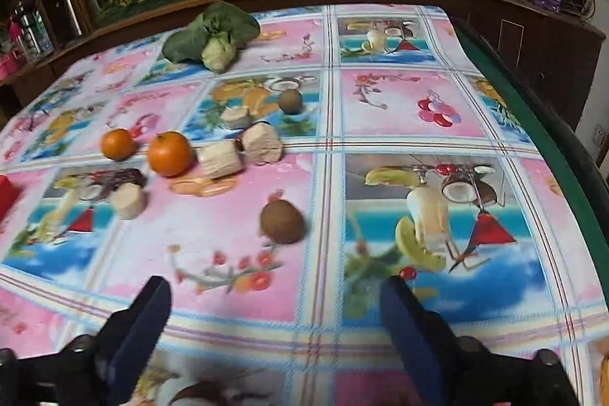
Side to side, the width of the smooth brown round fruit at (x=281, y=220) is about 3 centimetres.
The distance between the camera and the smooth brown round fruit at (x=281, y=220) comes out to 16 centimetres.
